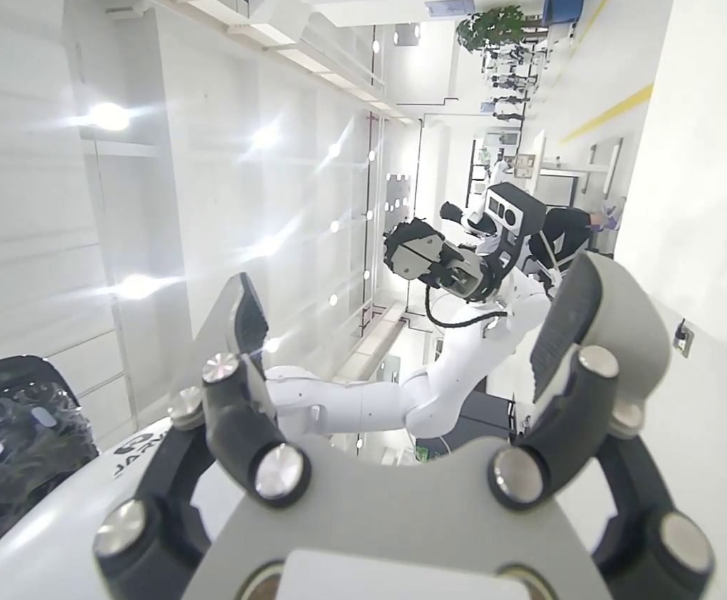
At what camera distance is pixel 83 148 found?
3.817 metres

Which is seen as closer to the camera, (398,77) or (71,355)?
(71,355)

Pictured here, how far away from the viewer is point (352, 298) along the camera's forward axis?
820.8 centimetres

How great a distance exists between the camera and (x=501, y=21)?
3.680 m

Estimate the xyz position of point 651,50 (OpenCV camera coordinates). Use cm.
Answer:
(194.4, -167.9, 165.9)

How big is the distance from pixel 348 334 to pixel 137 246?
4602 mm

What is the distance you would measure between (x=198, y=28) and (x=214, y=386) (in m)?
5.752

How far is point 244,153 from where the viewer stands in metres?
4.971

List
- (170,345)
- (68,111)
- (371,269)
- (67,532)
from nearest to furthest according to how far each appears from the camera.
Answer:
(67,532) < (68,111) < (170,345) < (371,269)

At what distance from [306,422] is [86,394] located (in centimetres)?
557.3

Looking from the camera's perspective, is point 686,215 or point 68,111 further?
point 68,111

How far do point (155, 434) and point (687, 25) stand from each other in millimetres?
906

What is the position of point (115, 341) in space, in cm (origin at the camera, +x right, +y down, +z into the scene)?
(-326.4, 47.7, 485.3)

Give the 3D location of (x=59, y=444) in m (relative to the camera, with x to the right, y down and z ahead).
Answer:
(-0.396, 0.182, 0.512)

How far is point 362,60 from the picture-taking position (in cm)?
583.6

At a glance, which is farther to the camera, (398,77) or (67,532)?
(398,77)

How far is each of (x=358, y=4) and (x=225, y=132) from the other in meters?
2.674

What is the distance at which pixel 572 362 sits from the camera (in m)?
0.072

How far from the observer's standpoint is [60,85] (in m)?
3.490

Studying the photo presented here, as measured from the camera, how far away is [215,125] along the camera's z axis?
4498 millimetres

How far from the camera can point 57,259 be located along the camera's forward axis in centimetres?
398.9

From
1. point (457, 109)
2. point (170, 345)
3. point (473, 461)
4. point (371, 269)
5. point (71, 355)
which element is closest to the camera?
point (473, 461)

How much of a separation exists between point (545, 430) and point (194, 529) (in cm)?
7.5
